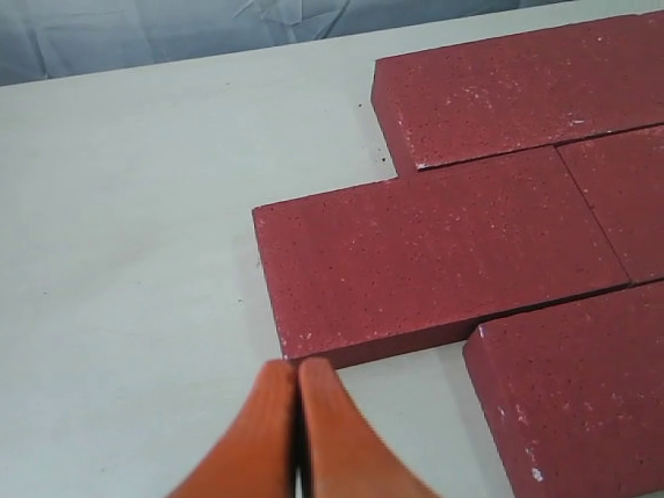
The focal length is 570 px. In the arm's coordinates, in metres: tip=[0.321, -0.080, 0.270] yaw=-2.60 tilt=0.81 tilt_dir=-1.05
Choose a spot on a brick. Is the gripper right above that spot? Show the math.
Brick: at (432, 261)
Spot straight below the gripper: (280, 490)
Gap right in the picture ~ 0.103 m
Gap up in the picture ~ 0.142 m
Picture right, in the arm's axes = (cos(yaw), sin(yaw)) = (cos(-2.60), sin(-2.60)) = (-0.857, -0.516)
Picture up, in the arm's axes = (-sin(yaw), cos(yaw)) = (0.516, -0.857)
Move = gap right * picture right + gap up * picture up = 0.103 * (-0.857, -0.516) + 0.142 * (0.516, -0.857) = (-0.015, -0.175) m
New position = tip + move = (0.321, -0.080) + (-0.015, -0.175) = (0.306, -0.255) m
Length of the move = sqrt((-0.015)**2 + (-0.175)**2) = 0.176 m
Lined up (within 0.02 m)? 0.176 >= 0.02, so no
